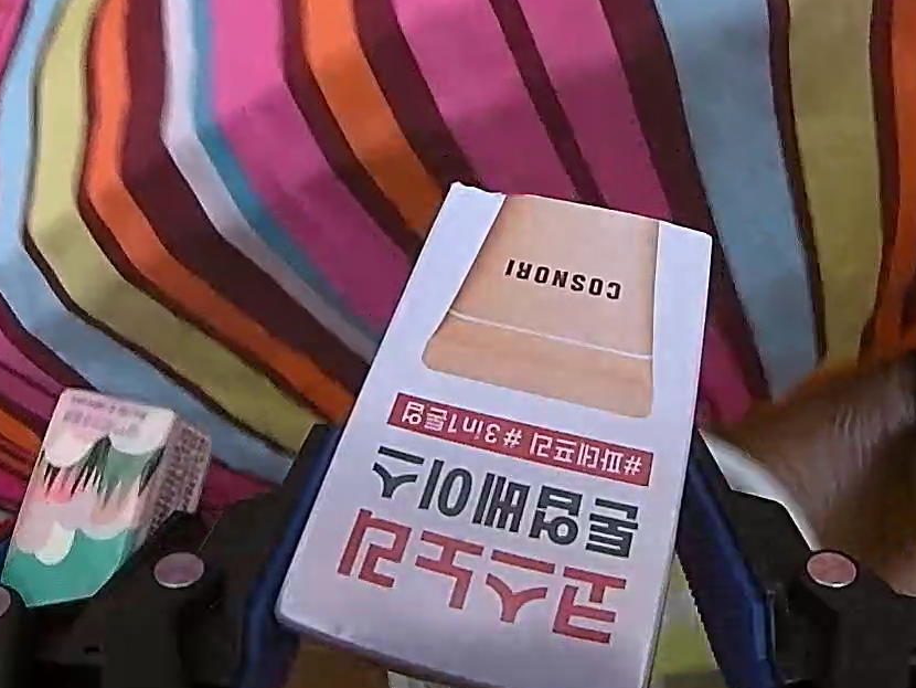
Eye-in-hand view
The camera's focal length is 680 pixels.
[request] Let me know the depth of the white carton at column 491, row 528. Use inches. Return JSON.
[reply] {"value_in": 3.2}
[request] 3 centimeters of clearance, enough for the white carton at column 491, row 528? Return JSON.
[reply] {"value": false}
